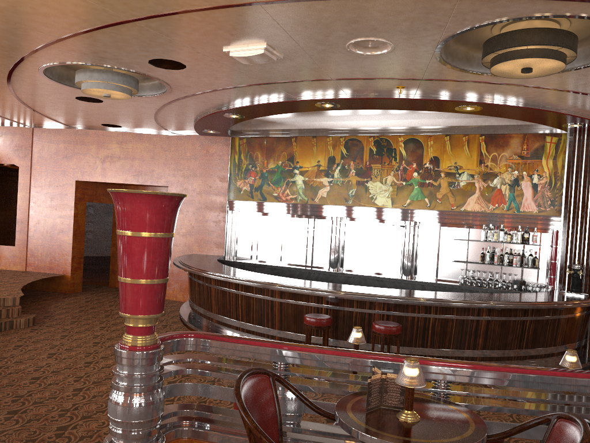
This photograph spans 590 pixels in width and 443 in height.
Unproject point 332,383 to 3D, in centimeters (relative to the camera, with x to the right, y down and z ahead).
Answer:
(20, 82, 269)

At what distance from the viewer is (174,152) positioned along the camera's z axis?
36.2 ft

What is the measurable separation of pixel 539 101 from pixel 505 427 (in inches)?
203

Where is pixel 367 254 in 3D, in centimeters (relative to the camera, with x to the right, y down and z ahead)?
(139, 50, 972)

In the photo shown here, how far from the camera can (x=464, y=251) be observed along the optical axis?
8989 mm

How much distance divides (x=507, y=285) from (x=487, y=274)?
1.67ft

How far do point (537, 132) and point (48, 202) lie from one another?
387 inches

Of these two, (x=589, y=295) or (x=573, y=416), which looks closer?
(x=573, y=416)

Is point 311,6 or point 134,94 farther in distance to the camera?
point 134,94

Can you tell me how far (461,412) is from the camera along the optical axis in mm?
2284

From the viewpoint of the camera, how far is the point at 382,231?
9.60 meters

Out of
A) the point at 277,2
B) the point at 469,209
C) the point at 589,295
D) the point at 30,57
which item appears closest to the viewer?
the point at 277,2

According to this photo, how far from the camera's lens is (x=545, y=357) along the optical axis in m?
7.02

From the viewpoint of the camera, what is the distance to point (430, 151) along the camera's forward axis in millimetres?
9037

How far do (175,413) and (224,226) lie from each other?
26.6 feet

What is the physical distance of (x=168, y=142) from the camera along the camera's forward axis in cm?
1108

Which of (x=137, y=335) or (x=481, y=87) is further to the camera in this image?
(x=481, y=87)

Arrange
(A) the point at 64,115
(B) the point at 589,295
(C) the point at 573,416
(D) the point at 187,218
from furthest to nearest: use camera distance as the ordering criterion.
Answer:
1. (D) the point at 187,218
2. (A) the point at 64,115
3. (B) the point at 589,295
4. (C) the point at 573,416

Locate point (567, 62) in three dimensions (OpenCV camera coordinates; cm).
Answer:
(251, -153, 469)

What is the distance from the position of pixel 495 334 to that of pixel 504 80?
125 inches

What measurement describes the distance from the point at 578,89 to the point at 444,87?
4.89ft

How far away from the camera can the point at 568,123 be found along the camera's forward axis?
737cm

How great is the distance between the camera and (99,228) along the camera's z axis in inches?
790
